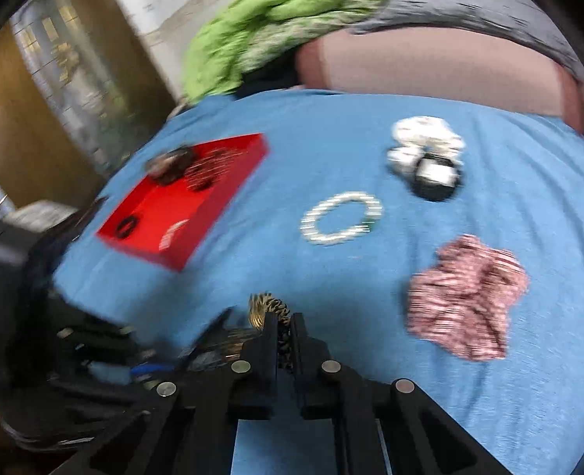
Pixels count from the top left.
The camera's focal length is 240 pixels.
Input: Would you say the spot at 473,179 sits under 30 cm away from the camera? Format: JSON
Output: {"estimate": true}
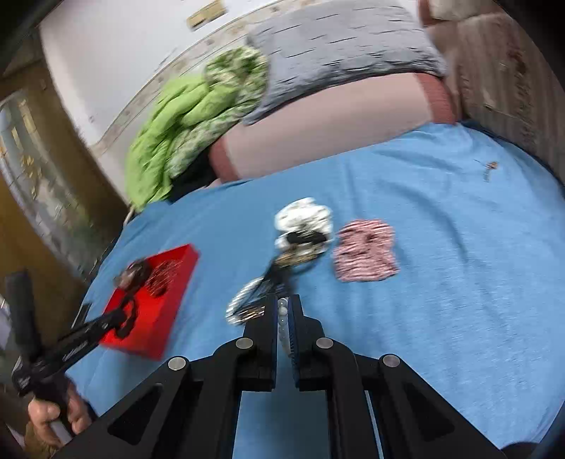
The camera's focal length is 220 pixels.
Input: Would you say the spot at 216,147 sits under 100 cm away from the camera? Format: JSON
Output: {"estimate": true}
